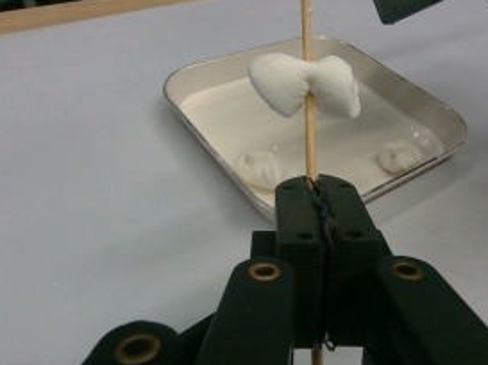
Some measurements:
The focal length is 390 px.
Operator: Where would you grab the soft white marshmallow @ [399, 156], its left or right side, to pull it in toward the middle of the image?
Robot: left
Operator: Panning which way, right or left, would carry the soft white marshmallow out of view before it ever reaches the centre?
Robot: left
